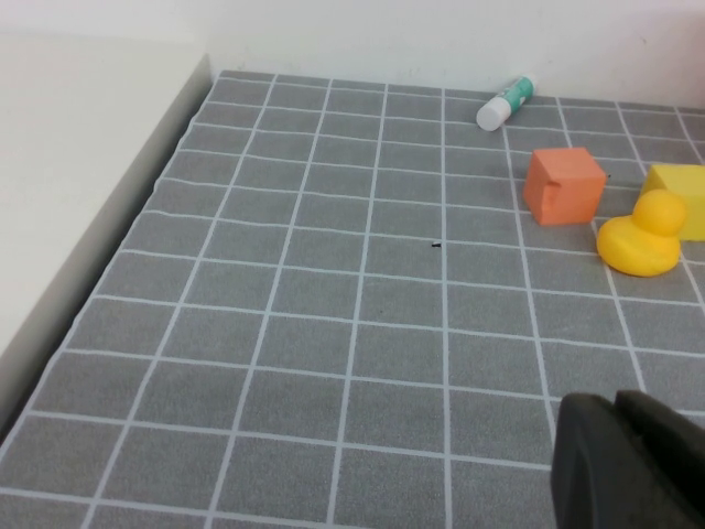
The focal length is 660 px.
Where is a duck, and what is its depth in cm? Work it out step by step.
Location: (637, 243)
Endpoints: (632, 274), (648, 191)
Size in the image = sqrt((648 - 632)^2 + (274 - 191)^2) = 85 px
Actual size: about 5.1 cm
Distance from the camera = focal length * actual size / size in the image = 660 * 5.1 / 85 = 39.6 cm
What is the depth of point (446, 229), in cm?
43.7
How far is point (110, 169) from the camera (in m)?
0.458
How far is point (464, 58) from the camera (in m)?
0.574
